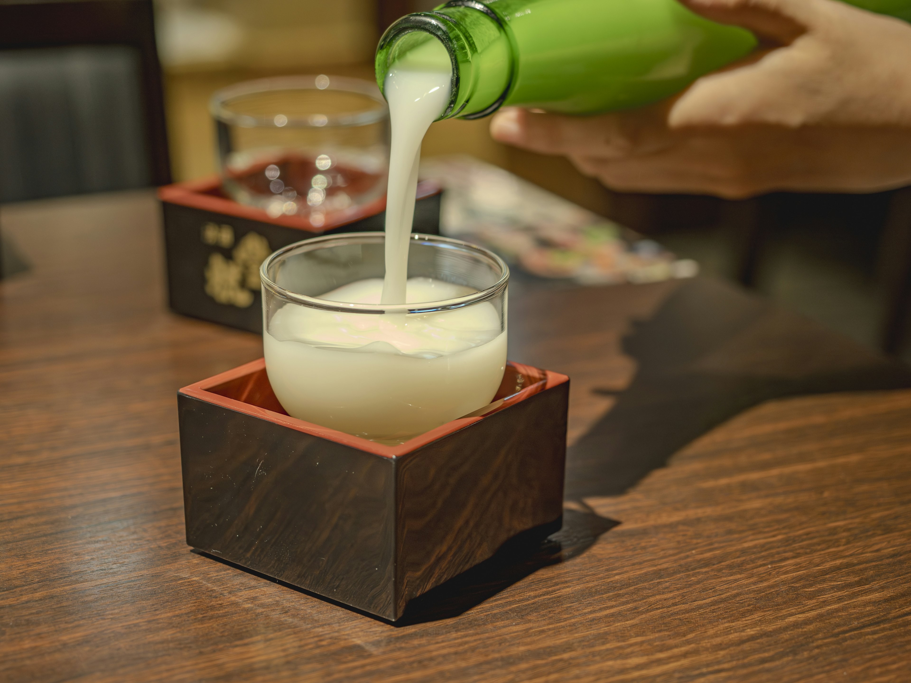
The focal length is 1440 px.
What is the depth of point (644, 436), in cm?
55.5
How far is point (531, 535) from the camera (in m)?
0.47
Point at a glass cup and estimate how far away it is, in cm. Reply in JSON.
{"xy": [383, 340], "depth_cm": 42.9}
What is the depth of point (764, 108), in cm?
54.3
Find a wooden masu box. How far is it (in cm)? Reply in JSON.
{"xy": [369, 487], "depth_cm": 42.4}
